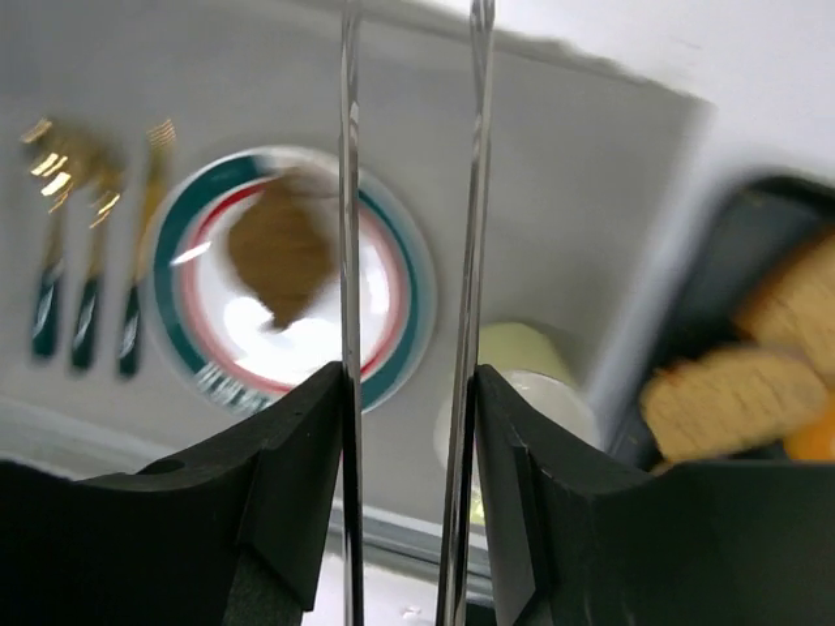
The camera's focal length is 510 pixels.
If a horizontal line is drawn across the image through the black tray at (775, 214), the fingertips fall below it.
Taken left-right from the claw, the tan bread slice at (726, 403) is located 8in right.
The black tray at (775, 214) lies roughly 13in from the fingertips.
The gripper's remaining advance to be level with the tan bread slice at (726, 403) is 4in.
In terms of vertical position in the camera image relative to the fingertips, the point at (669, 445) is further down.
